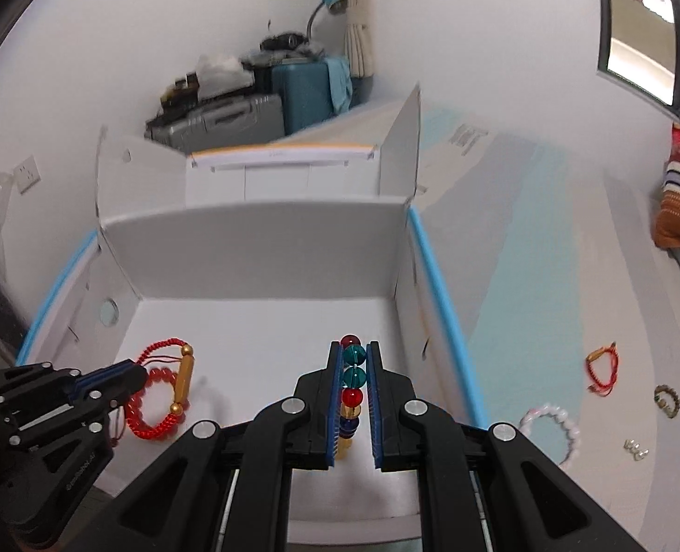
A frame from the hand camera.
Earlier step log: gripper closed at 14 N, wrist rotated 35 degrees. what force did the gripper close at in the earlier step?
It closed at 14 N.

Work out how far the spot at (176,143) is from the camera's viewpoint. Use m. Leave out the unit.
0.63

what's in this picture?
Black gripper jaws hold a beaded bracelet at an open white box on a bed, with other jewelry lying on the cover to the right and luggage at the back.

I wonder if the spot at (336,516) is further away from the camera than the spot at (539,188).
no

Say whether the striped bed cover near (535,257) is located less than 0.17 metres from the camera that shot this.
no

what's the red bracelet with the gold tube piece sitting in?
the open white box

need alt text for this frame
A black gripper holds a multicolored beaded bracelet over an open white box on a striped bed.

